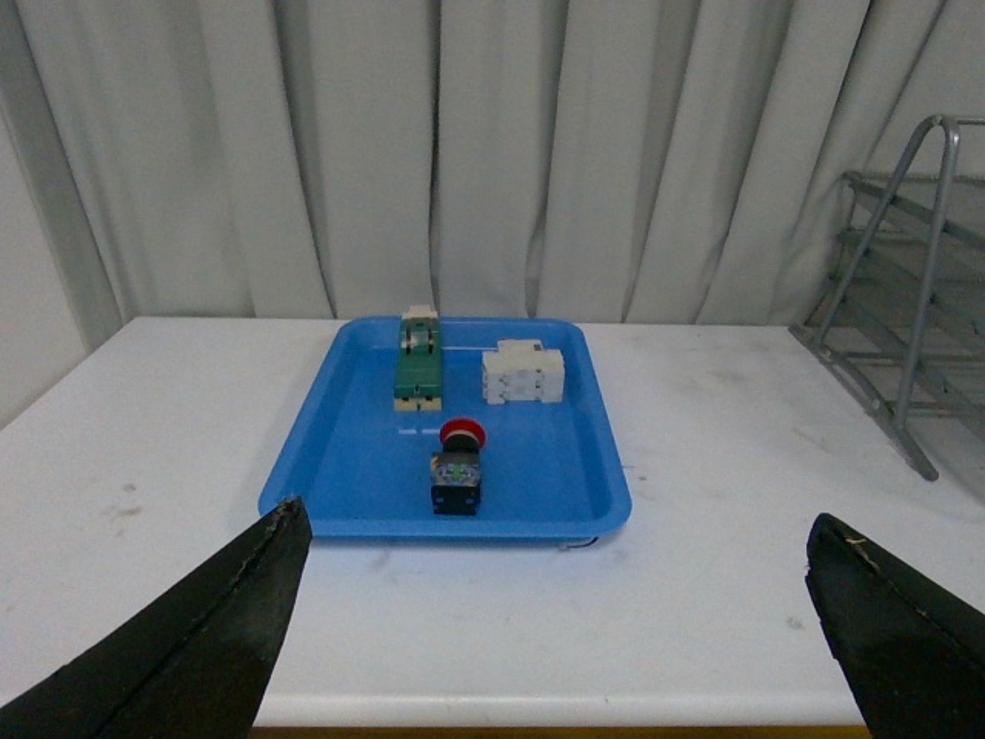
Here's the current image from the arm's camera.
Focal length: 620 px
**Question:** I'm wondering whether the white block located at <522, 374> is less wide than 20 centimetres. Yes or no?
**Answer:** Yes

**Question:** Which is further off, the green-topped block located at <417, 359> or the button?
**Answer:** The green-topped block

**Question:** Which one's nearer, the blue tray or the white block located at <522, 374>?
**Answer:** The blue tray

